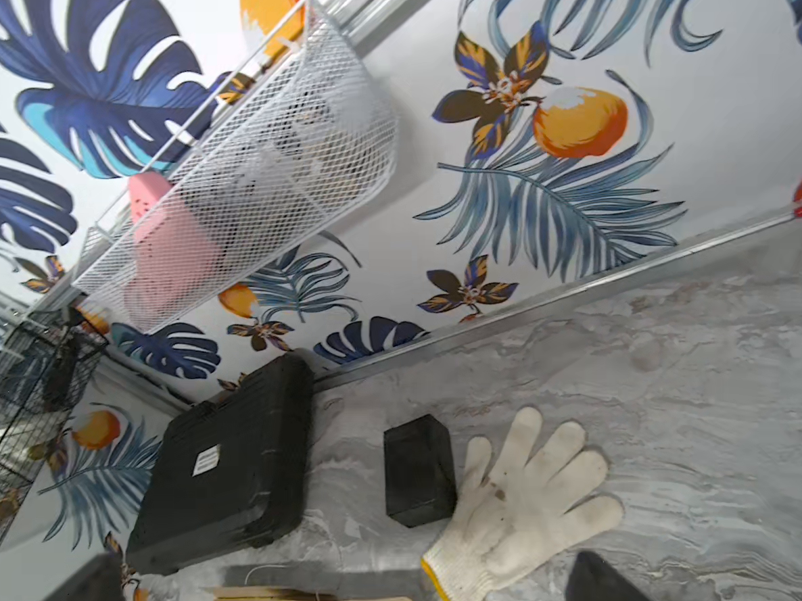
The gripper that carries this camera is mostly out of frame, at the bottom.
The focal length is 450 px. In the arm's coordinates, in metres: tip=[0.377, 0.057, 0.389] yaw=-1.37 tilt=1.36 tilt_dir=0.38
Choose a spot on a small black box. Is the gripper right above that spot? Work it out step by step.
Small black box: pixel (418, 470)
Spot straight below the gripper: below the image
Error right in the image ≈ -0.167 m
Error up in the image ≈ 0.243 m
Image right, in the arm's axes = (cos(yaw), sin(yaw)) = (cos(-1.37), sin(-1.37)) = (0.199, -0.980)
Image up, in the arm's axes = (-sin(yaw), cos(yaw)) = (0.980, 0.199)
Move = error right * image right + error up * image up = -0.167 * (0.199, -0.980) + 0.243 * (0.980, 0.199) = (0.205, 0.212) m
Goal = tip + move = (0.377, 0.057) + (0.205, 0.212) = (0.582, 0.269) m
Distance to move = sqrt(0.205^2 + 0.212^2) = 0.295 m
Lined up (within 0.02 m)? 0.295 >= 0.02, so no
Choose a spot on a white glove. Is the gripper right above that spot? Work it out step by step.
White glove: pixel (519, 493)
Spot straight below the gripper: below the image
Error right in the image ≈ -0.073 m
Error up in the image ≈ 0.202 m
Image right, in the arm's axes = (cos(yaw), sin(yaw)) = (cos(-1.37), sin(-1.37)) = (0.199, -0.980)
Image up, in the arm's axes = (-sin(yaw), cos(yaw)) = (0.980, 0.199)
Move = error right * image right + error up * image up = -0.073 * (0.199, -0.980) + 0.202 * (0.980, 0.199) = (0.183, 0.112) m
Goal = tip + move = (0.377, 0.057) + (0.183, 0.112) = (0.560, 0.169) m
Distance to move = sqrt(0.183^2 + 0.112^2) = 0.215 m
Lined up (within 0.02 m)? 0.215 >= 0.02, so no
